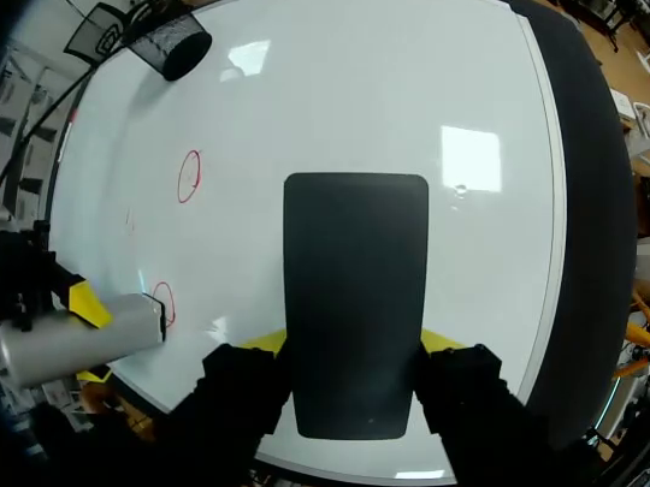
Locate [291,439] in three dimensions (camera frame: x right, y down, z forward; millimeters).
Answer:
(-37, 192, 192)

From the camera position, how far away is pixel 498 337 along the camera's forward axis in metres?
0.157

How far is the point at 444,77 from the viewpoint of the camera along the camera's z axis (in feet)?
0.550

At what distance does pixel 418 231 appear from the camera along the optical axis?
8.0 cm

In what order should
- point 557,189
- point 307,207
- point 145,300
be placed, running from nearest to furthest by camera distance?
point 307,207 → point 557,189 → point 145,300

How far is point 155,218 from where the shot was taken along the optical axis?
0.738 feet

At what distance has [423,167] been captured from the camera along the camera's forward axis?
0.172 metres

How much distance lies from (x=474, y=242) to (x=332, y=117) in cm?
14.8

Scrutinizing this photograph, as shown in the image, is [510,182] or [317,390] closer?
[317,390]

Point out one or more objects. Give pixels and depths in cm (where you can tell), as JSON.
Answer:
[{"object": "eraser", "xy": [354, 297], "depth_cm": 8.4}, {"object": "probe", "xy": [71, 339]}]

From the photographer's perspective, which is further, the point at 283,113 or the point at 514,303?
the point at 283,113

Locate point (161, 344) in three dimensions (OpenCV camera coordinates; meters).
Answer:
(-0.184, 0.113, 0.224)

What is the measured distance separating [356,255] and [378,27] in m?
0.244

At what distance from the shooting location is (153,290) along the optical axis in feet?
0.739

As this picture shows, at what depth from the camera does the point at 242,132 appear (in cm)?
20.4

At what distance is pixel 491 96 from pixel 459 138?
0.204ft

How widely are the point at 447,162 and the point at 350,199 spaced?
0.128 metres

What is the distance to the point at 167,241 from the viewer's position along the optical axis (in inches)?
8.67
